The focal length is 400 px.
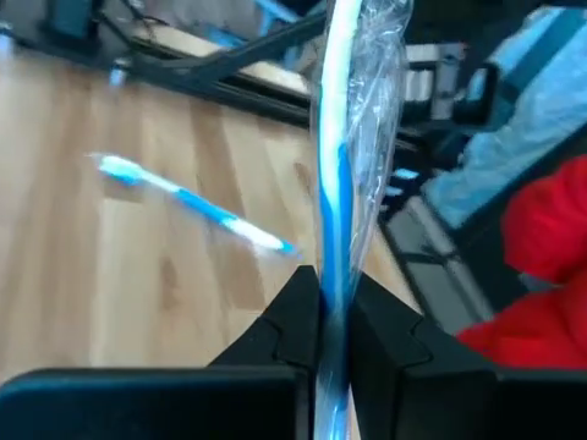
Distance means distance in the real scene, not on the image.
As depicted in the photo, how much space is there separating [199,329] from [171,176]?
0.540ft

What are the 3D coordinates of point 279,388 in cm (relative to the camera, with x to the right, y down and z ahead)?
(-0.1, 1.5, 3.4)

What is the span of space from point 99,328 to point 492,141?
7.631ft

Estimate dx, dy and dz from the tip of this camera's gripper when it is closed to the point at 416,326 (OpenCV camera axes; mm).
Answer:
(13, -1, -38)

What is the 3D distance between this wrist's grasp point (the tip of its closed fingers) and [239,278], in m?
0.238

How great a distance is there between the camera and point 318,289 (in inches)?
3.54

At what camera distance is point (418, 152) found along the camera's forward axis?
0.710m

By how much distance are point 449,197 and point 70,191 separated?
236.6 centimetres

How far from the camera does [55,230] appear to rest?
28.6 cm

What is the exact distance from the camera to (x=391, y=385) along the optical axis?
6.1cm

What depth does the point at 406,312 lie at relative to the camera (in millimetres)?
77

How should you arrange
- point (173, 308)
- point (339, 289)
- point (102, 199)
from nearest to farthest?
point (339, 289), point (173, 308), point (102, 199)

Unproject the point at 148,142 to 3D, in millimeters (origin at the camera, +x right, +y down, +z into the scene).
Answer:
(-149, -80, 405)

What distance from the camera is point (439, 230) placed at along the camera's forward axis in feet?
7.923

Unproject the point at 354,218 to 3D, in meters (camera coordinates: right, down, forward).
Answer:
(0.013, 0.000, 0.087)

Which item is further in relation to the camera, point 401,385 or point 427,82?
point 427,82

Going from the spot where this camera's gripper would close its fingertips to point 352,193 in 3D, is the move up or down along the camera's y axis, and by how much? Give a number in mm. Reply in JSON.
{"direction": "up", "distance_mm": 26}

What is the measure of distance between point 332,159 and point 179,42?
56.6 centimetres

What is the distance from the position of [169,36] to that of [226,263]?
1.271ft

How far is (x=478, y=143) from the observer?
2.235m

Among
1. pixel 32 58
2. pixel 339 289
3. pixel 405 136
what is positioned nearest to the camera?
pixel 339 289

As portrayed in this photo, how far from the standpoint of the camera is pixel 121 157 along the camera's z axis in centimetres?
37.1

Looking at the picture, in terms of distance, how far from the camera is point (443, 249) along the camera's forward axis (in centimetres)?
234.7

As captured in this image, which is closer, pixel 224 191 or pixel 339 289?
pixel 339 289

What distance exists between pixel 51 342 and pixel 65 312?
0.022 m

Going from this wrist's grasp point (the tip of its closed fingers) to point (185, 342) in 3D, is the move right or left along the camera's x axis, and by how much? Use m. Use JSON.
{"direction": "left", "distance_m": 0.085}

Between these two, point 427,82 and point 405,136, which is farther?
point 405,136
